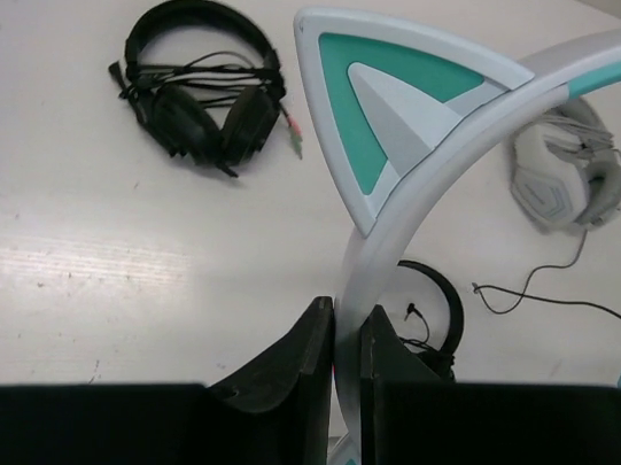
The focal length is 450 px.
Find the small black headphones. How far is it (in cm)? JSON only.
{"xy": [175, 117], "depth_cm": 43.1}
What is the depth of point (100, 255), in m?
0.452
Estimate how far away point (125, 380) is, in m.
0.451
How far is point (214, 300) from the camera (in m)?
0.492
